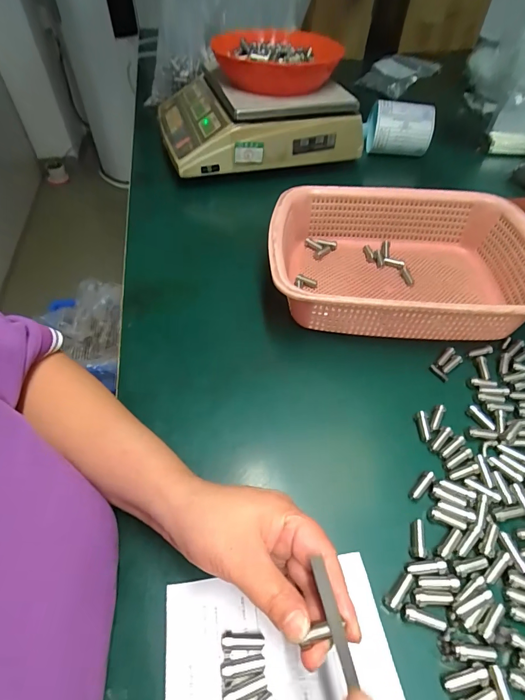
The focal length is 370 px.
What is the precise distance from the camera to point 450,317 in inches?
14.31

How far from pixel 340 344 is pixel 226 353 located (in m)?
0.13

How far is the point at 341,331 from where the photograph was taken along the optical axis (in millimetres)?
404

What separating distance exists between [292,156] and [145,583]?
0.63 meters

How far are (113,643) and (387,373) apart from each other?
1.030ft

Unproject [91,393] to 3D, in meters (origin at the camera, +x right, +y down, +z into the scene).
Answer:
(-0.135, 0.035, 0.291)

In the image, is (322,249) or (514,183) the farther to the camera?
(514,183)

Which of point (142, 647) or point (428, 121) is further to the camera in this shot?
point (428, 121)

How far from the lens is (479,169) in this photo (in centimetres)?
71.8

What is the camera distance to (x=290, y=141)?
24.04 inches

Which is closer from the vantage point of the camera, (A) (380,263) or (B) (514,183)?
(A) (380,263)

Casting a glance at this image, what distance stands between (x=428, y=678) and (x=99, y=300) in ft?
3.85

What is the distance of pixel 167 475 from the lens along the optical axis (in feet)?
0.80

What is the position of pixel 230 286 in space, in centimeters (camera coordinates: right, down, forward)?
(-4.2, -8.3, 48.4)

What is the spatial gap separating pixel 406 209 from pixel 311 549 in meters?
0.43

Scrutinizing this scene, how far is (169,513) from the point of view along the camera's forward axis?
232 millimetres

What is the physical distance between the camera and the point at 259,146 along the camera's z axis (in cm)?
59.3

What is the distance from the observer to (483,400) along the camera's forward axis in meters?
0.36

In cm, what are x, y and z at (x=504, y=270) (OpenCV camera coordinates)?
(28.5, -9.4, 43.4)

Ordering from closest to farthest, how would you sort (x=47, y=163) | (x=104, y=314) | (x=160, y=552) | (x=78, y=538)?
(x=78, y=538), (x=160, y=552), (x=104, y=314), (x=47, y=163)

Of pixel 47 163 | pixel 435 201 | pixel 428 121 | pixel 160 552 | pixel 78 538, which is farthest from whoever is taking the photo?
pixel 47 163

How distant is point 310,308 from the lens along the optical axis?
1.224 feet

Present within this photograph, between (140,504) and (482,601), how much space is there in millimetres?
237
